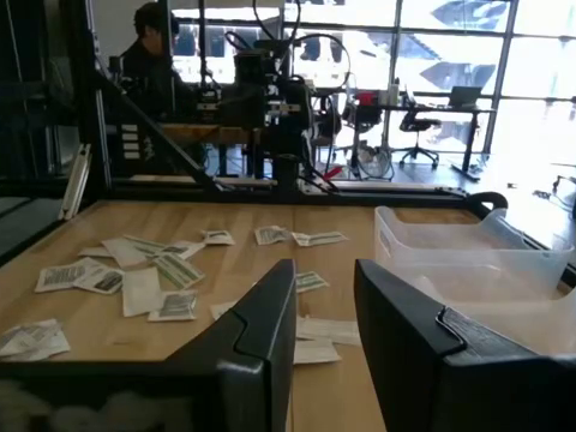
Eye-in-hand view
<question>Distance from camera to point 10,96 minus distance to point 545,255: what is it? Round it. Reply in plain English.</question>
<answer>Measured from the camera, point 10,96 sits behind point 545,255 by 37 centimetres.</answer>
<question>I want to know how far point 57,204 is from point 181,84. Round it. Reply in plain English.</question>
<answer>distance from point 57,204 to point 181,84 is roughly 128 centimetres</answer>
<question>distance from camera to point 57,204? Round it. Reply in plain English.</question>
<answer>The estimated depth of point 57,204 from the camera is 73 centimetres.</answer>
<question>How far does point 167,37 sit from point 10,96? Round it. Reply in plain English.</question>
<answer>The 3D distance between point 10,96 and point 167,37 comes to 113 centimetres.</answer>
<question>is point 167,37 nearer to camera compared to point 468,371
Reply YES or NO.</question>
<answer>NO</answer>
